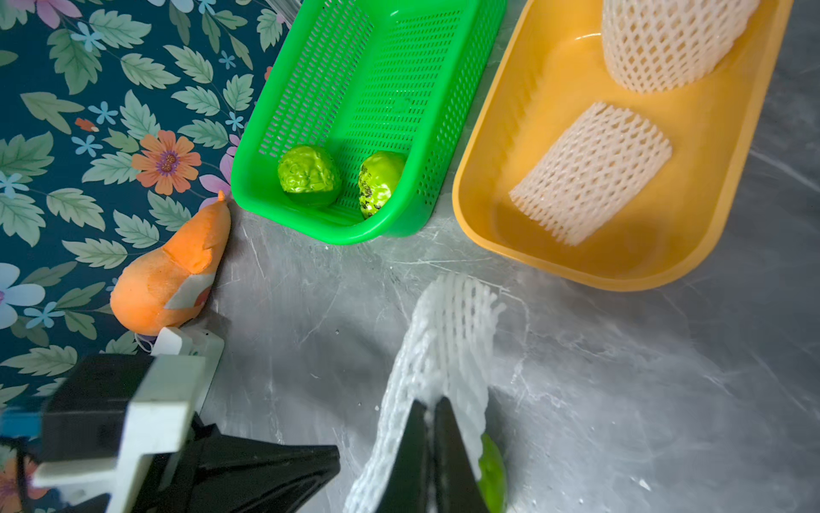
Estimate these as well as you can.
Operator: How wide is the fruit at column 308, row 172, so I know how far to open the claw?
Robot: 2.7 inches wide.
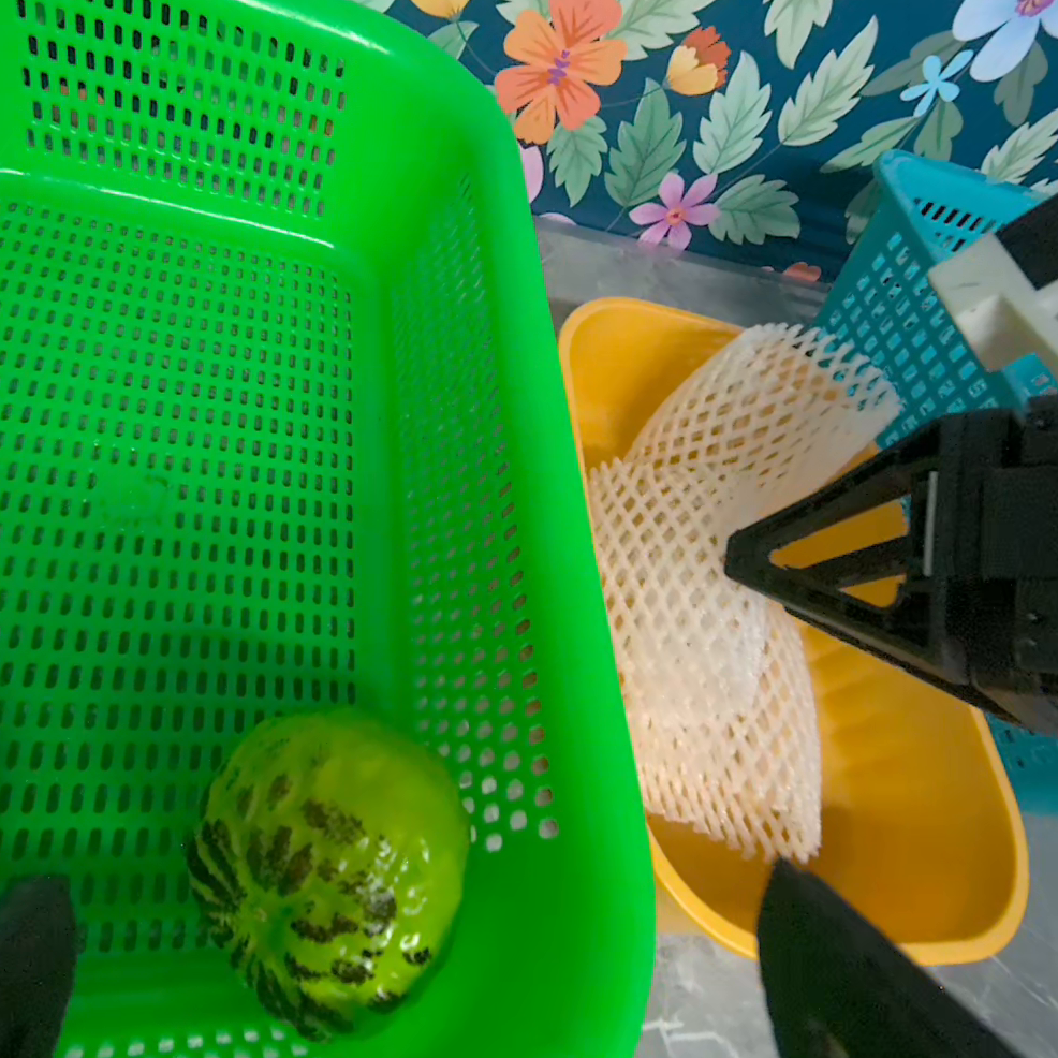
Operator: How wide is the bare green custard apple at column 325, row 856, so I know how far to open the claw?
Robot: 2.7 inches wide.
